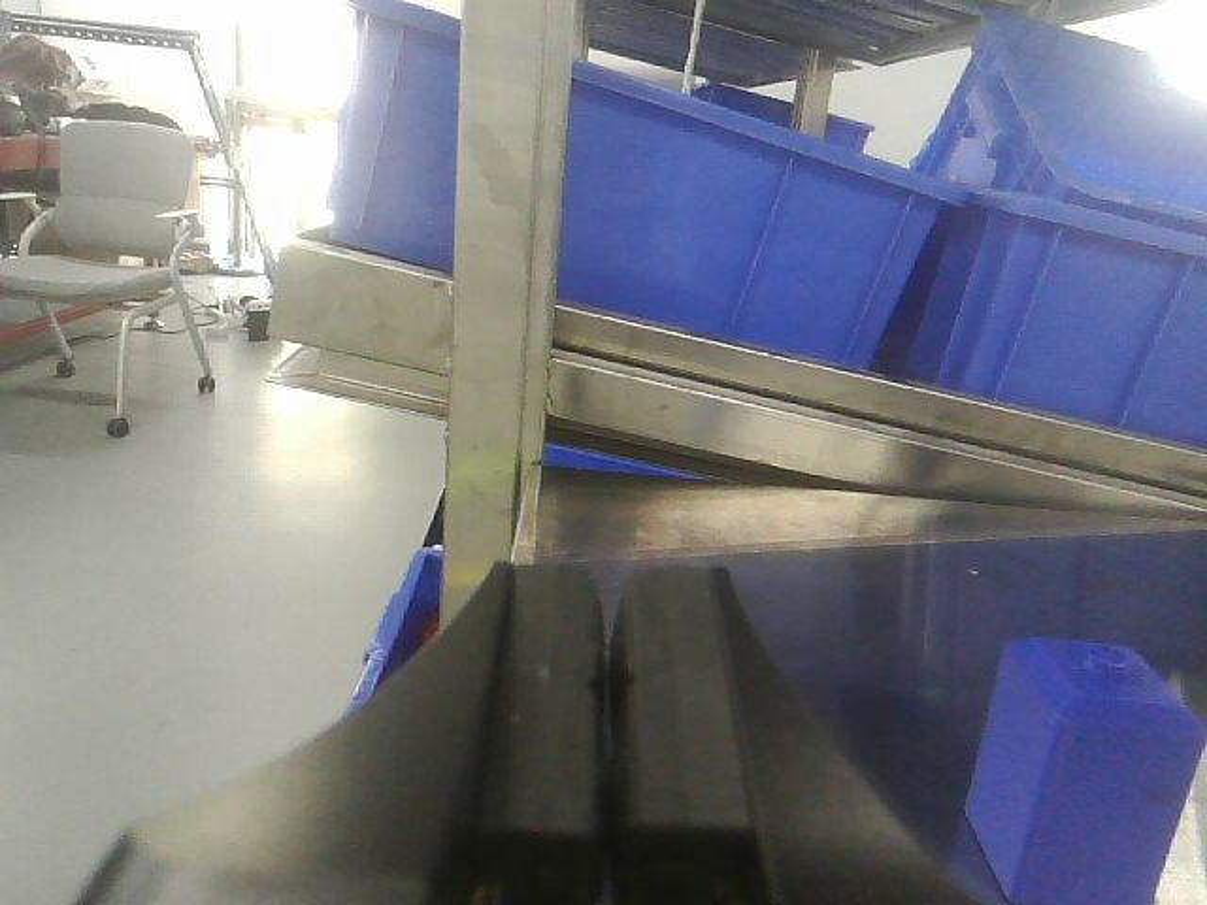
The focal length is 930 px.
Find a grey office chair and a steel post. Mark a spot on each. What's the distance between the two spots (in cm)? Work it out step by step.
Grey office chair: pixel (104, 217), depth ≈ 272.0 cm
Steel post: pixel (506, 281), depth ≈ 58.1 cm
Gap across the image ≈ 141.0 cm
Depth gap = 272.0 - 58.1 = 213.9 cm
Distance = √(gap across the image² + depth gap²) = √(141.0² + 213.9²) = 256.2 cm
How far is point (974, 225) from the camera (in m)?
0.704
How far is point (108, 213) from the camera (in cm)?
271.7
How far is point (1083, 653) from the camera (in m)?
0.295
